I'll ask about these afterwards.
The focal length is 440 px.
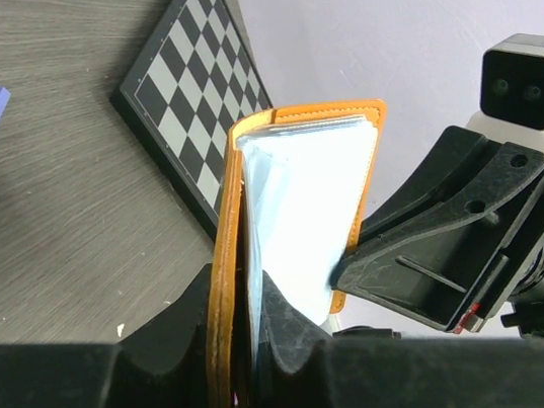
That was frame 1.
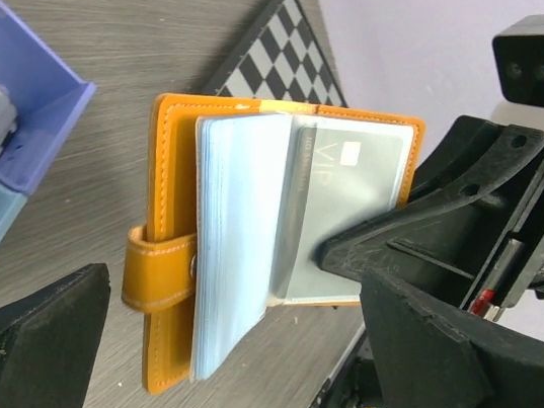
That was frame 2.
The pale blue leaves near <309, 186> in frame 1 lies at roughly 159mm from the camera.
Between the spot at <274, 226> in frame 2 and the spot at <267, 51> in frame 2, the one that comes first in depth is the spot at <274, 226> in frame 2.
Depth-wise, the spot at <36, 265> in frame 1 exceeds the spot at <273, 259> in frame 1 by 95mm.
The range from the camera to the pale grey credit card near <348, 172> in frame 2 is 202mm.
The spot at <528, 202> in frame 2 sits 219mm from the camera.
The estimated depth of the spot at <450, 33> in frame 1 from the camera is 681mm.
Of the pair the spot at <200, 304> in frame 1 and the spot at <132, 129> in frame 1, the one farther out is the spot at <132, 129> in frame 1.
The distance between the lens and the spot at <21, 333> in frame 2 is 85mm.
